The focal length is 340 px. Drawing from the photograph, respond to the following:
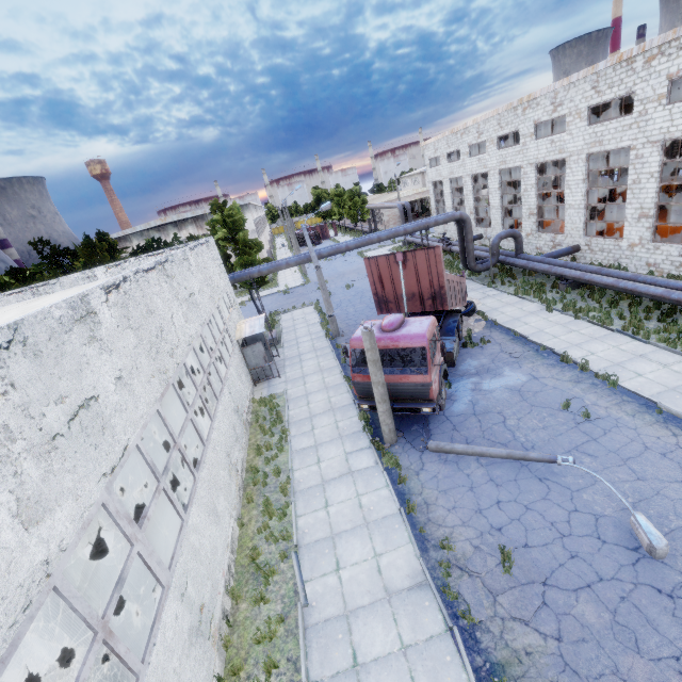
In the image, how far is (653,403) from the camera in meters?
11.0

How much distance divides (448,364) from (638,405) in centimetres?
628

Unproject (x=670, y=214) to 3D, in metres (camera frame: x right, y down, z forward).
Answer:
(20.01, -7.66, 20.69)

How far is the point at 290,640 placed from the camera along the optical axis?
750 cm

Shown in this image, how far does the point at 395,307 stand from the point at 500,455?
701 centimetres

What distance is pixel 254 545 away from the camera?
9898mm

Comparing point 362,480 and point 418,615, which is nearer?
point 418,615

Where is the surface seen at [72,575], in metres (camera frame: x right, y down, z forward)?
(-8.13, 7.13, 10.34)

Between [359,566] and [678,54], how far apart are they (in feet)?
81.3

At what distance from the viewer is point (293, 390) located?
57.5 ft

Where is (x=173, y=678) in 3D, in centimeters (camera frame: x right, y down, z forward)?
(-281, 565, 571)

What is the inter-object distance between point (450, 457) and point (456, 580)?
3781 mm

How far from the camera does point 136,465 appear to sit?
14773 mm

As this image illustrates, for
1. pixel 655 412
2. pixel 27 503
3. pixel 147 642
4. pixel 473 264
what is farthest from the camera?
pixel 473 264

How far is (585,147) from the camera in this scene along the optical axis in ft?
69.2

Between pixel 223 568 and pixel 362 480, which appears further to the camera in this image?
pixel 362 480

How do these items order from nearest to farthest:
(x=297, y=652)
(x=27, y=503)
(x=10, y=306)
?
(x=27, y=503) → (x=297, y=652) → (x=10, y=306)

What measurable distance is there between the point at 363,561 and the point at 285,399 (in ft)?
30.6

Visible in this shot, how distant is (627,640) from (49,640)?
13083 millimetres

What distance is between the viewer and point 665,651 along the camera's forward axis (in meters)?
5.96

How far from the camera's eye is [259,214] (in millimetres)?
65000

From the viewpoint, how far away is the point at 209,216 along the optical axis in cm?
3994
